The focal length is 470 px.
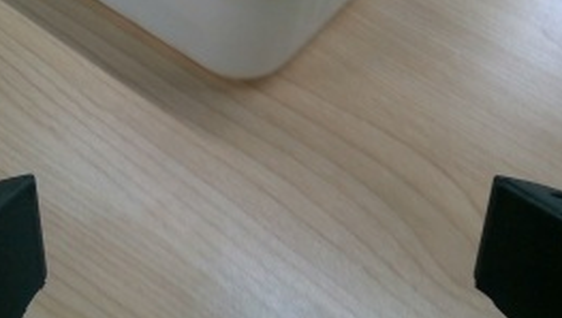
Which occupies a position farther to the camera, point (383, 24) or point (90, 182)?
point (383, 24)

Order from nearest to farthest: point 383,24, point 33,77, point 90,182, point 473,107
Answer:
point 90,182 < point 33,77 < point 473,107 < point 383,24

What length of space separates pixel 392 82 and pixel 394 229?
0.066m

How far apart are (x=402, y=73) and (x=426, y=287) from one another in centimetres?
9.0

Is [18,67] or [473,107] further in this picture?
[473,107]

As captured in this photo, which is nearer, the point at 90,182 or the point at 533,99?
the point at 90,182

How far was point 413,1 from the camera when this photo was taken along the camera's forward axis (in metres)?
0.226

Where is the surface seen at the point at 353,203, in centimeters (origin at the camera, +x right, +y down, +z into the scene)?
(2.4, 1.5, 16.2)

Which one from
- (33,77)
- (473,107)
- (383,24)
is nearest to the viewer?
(33,77)

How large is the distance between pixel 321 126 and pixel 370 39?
55mm

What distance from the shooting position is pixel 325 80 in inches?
7.53

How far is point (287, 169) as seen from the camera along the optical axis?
0.543 feet

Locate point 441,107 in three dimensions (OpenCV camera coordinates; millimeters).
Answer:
(62, -20, 191)

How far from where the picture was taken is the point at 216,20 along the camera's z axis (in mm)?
149

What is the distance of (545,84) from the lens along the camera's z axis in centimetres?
20.6

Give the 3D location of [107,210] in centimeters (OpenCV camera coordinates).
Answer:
(-5.7, 1.7, 14.6)

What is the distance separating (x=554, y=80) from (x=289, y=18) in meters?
0.123

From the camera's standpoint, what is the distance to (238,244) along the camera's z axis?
147 millimetres

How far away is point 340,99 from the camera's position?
7.37 inches

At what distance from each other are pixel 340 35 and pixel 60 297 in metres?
0.152

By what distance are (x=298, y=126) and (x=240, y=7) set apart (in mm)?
53

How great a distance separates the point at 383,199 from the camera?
6.49 inches

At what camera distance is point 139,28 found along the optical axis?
0.635 ft
